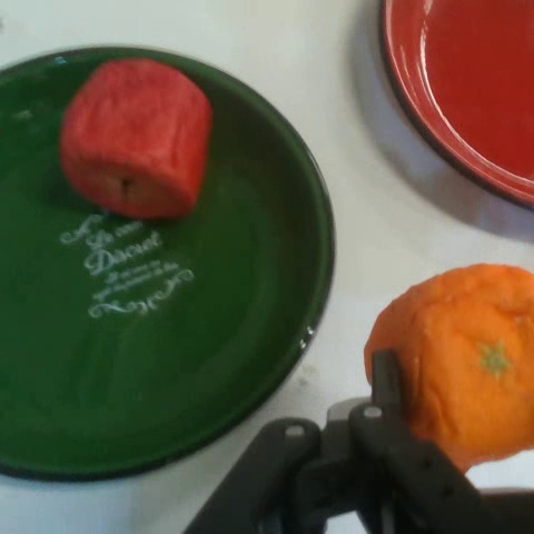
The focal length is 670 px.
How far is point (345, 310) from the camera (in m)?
0.365
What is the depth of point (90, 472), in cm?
29.5
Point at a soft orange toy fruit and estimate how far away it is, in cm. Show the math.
Position in the image: (478, 334)
Endpoints: (443, 274), (502, 458)
Apparent span = sqrt((502 - 443)^2 + (458 - 274)^2) = 193 px
Actual span ≈ 5.0 cm
Depth = focal length * actual span / apparent span = 670 * 5.0 / 193 = 17.4 cm
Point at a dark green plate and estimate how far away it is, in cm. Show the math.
Position in the image: (139, 350)
Endpoints: (167, 53), (167, 461)
Apparent span = 461 - 53 = 408 px
Actual span ≈ 20.9 cm
Depth = focal length * actual span / apparent span = 670 * 20.9 / 408 = 34.3 cm
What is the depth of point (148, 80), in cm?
32.5
